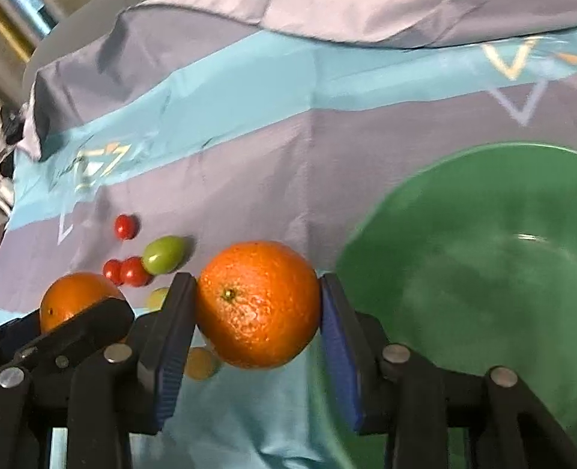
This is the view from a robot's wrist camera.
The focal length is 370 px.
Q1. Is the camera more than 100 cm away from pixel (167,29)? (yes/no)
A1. No.

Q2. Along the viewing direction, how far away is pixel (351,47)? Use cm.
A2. Close to 41.7 cm.

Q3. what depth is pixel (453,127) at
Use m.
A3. It's 0.293 m away.

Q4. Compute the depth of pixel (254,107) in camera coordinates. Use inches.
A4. That's 16.9 in.

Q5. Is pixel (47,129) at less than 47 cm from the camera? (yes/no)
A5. No.

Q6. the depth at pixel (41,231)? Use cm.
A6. Its depth is about 49.3 cm.

